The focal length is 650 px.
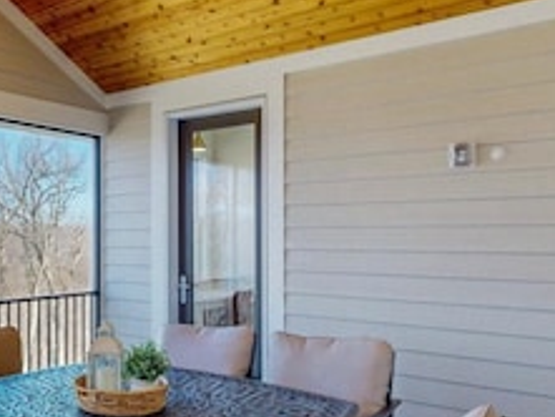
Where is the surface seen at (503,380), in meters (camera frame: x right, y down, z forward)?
(1.23, 1.01, 4.24)

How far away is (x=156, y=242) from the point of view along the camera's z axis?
5411mm

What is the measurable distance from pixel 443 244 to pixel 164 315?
2.22 m

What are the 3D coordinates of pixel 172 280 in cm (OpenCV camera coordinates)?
(-91, 60, 539)

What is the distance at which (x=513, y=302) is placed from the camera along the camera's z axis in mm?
4240

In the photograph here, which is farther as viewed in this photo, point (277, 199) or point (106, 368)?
point (277, 199)

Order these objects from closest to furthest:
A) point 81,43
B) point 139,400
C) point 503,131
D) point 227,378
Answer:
point 139,400 < point 227,378 < point 503,131 < point 81,43

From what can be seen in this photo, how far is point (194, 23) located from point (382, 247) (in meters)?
2.04

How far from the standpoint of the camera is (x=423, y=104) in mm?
4508

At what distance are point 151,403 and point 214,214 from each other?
311 cm

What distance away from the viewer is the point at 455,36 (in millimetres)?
4421

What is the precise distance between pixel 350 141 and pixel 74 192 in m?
2.48

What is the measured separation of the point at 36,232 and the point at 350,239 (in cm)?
269

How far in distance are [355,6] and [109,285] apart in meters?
3.01

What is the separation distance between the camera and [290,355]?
349 centimetres

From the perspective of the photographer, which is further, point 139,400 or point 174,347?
point 174,347

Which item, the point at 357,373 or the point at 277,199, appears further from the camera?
the point at 277,199

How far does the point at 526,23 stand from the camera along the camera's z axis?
4258mm

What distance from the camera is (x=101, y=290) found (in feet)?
18.6

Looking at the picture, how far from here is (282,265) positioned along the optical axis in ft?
16.1

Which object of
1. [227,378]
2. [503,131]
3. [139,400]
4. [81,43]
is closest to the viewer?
[139,400]

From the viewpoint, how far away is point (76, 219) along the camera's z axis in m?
5.67

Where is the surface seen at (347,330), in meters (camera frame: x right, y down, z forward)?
(0.42, 0.84, 4.72)
